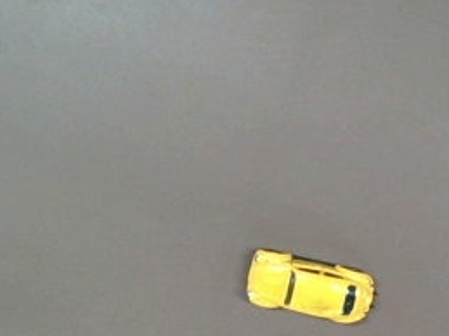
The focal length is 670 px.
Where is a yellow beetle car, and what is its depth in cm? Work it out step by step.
Pixel: (330, 291)
Edges: (248, 274), (374, 300)
Span in pixels = √((374 - 248)² + (300 - 274)²) = 129 px
Physical span ≈ 10.7 cm
Depth = focal length × physical span / span in pixels = 670 × 10.7 / 129 = 55.6 cm
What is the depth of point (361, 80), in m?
0.55
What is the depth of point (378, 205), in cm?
57.0
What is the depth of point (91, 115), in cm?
56.7
